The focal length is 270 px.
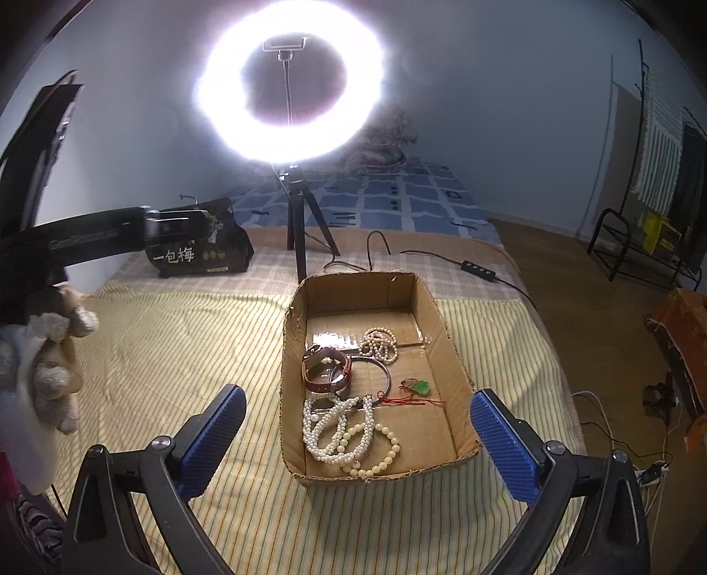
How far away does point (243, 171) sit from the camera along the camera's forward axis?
1109 mm

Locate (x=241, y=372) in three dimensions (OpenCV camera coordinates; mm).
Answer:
(-149, 84, 324)

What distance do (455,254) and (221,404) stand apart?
1.806 feet

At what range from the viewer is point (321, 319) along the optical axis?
0.387m

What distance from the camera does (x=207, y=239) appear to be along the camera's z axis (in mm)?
453

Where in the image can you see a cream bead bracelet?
(389, 457)

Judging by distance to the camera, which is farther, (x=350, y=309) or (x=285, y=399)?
(x=350, y=309)

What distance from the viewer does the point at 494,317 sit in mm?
391

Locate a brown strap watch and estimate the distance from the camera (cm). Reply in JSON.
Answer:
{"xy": [325, 369], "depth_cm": 32.7}

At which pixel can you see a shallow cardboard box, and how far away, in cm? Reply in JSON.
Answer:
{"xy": [452, 356], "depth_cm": 27.6}

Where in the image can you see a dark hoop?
(384, 368)

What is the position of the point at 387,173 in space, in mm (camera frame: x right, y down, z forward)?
(139, -597, 1099)

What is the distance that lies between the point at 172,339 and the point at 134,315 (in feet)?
0.446

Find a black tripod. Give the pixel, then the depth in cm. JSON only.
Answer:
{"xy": [296, 230], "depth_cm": 45.0}

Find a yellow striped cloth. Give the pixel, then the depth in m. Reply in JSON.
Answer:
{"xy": [186, 350], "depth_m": 0.348}

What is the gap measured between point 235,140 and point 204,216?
29.8cm

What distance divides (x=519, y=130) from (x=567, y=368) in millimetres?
1397

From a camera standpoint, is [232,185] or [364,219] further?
[232,185]

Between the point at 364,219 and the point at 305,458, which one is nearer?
the point at 305,458

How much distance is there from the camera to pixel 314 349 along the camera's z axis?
317 millimetres

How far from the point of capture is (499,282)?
1.544 ft

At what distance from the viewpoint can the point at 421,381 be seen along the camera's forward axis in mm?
308

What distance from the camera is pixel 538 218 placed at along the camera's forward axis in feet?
5.036
